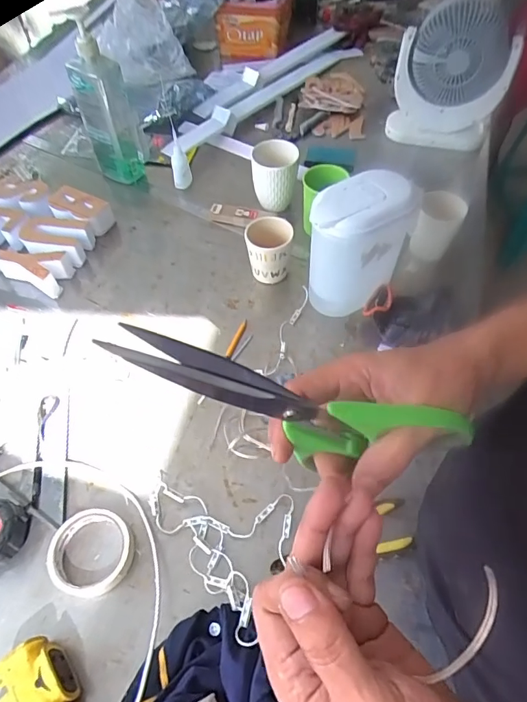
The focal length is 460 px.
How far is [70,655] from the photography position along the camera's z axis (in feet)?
1.595

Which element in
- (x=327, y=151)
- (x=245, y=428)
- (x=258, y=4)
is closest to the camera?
(x=245, y=428)

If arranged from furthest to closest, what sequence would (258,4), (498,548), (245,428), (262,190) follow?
(258,4) → (262,190) → (245,428) → (498,548)

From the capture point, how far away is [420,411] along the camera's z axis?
0.252 m

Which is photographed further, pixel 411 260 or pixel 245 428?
pixel 411 260

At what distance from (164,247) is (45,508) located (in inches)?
20.25

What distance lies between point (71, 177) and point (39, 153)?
13.1 cm

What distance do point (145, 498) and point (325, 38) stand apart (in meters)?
1.286

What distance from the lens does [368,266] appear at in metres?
0.645

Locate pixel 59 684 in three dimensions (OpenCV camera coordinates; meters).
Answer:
(-0.196, 0.319, 0.432)

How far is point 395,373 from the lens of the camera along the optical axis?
0.280 metres

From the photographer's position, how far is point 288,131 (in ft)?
3.611

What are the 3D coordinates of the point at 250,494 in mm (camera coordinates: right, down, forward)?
(-16, 179, 571)

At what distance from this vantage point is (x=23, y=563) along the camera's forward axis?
539 millimetres

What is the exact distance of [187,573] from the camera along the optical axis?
52.0cm

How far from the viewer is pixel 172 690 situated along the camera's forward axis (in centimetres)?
42.2

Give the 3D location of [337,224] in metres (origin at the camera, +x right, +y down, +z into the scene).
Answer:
(0.092, -0.158, 0.577)

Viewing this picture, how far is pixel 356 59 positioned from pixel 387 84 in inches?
9.64

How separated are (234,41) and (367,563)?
1591 millimetres

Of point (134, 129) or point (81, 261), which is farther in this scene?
point (134, 129)

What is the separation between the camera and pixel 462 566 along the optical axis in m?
0.354

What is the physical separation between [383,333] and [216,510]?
0.354m

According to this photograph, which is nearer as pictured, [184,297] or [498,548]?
[498,548]
